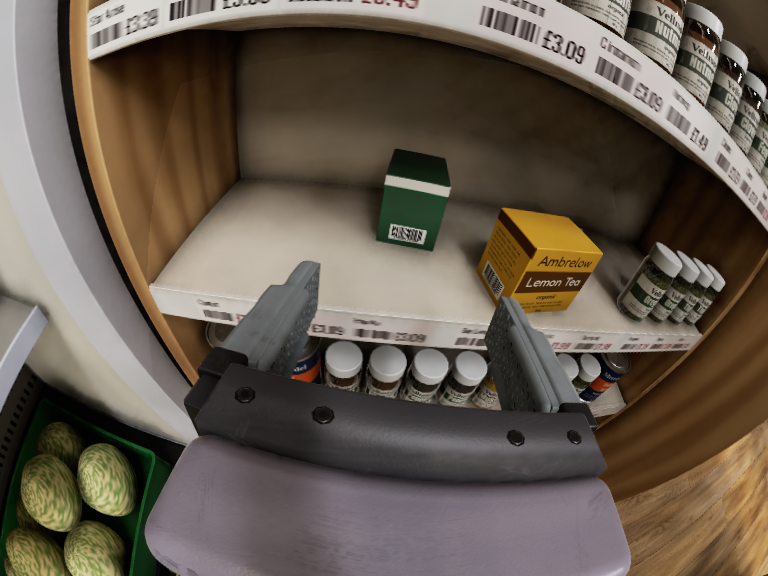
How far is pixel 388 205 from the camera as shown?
0.277 meters

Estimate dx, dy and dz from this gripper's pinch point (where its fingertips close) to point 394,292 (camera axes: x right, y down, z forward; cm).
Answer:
(-0.3, -0.4, 10.2)

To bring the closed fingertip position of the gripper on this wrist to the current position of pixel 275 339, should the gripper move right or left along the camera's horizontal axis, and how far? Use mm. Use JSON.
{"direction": "left", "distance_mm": 47}

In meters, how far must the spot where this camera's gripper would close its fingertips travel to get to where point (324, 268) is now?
0.132

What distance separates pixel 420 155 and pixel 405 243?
104 millimetres

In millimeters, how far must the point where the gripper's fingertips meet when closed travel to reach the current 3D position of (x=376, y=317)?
83

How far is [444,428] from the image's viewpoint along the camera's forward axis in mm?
59

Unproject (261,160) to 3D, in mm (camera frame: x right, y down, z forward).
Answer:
(-171, -178, 372)

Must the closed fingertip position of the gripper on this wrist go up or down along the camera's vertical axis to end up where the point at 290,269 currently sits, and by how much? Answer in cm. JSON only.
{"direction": "up", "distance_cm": 2.4}

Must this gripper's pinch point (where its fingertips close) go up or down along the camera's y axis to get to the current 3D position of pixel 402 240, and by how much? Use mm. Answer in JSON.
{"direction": "up", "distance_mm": 56}

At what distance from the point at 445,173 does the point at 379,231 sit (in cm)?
8.9

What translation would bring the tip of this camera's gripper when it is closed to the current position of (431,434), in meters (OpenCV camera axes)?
(-0.002, 0.023, -0.095)

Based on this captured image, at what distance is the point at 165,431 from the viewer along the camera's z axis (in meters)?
0.422

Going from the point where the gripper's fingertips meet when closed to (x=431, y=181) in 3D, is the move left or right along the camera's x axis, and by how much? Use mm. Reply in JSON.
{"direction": "right", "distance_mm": 31}

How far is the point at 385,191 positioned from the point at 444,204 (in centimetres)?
5.6

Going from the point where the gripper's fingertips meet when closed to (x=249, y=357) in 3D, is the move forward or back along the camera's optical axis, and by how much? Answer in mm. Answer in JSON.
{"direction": "back", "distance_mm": 72}

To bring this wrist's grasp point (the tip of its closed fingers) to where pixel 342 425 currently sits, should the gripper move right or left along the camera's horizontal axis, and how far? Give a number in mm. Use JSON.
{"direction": "left", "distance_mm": 20}

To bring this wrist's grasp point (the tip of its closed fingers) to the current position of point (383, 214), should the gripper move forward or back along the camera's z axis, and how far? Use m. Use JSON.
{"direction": "forward", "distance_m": 0.131}

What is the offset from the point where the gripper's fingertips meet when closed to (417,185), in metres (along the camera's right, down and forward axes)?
(0.018, -0.100, 0.107)

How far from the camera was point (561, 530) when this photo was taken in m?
0.036
